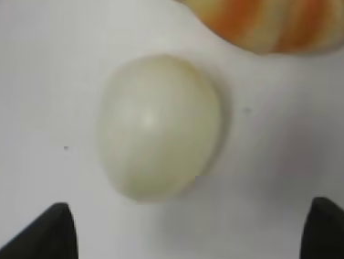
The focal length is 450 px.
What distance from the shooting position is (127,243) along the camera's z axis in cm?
20.5

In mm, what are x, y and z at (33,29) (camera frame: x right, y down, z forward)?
(-56, -41, 188)

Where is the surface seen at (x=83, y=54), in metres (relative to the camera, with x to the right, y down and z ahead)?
(-0.036, -0.031, 0.187)

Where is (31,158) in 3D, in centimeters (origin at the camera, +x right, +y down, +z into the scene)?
(-6.2, 1.3, 20.2)

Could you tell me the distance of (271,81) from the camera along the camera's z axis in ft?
0.587

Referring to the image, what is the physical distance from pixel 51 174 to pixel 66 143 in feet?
0.055

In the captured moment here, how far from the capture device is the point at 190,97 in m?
0.163

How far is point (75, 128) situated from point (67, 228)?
9.1 centimetres

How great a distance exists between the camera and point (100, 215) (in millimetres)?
204

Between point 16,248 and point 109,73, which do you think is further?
point 109,73

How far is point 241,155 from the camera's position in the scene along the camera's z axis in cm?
18.8

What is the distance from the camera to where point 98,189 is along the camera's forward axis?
20.1cm

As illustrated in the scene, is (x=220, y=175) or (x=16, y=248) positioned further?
(x=220, y=175)

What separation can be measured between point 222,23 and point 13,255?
9.2 cm

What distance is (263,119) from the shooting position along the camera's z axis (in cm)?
18.3

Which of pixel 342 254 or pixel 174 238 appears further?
pixel 174 238

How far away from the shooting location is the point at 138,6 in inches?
7.04

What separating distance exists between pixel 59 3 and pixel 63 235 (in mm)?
109

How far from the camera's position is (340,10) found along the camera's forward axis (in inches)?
5.53

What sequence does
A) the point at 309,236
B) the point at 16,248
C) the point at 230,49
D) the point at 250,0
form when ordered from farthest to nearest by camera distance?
1. the point at 230,49
2. the point at 250,0
3. the point at 309,236
4. the point at 16,248

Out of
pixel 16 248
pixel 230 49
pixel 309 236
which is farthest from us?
pixel 230 49

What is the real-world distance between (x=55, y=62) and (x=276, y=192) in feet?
0.353
